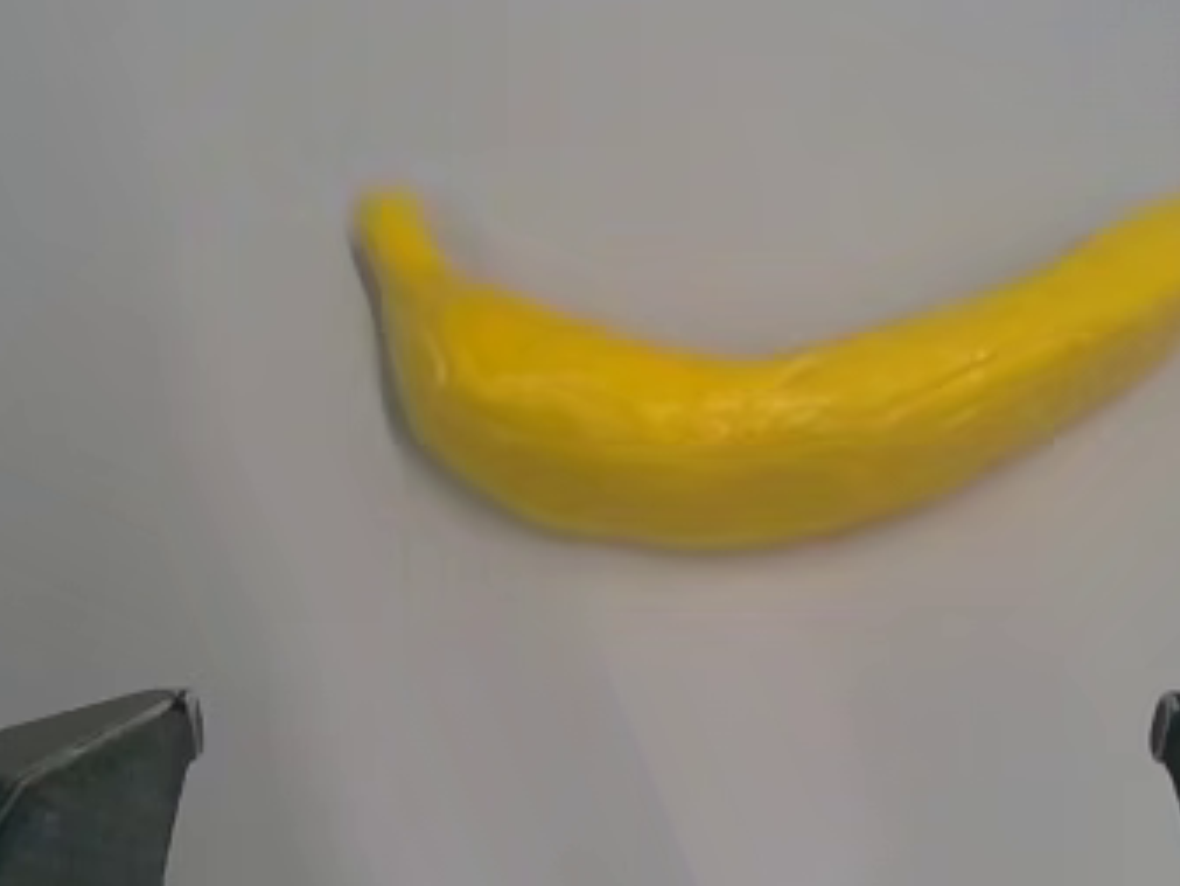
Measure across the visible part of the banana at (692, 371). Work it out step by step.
Actual span ≈ 12.4 cm
Opposite edges: (382, 370), (1146, 373)
Apparent span = √((1146 − 382)² + (373 − 370)²) = 764 px
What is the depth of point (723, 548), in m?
0.218
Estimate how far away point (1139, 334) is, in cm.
21.8
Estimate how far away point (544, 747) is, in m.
0.207
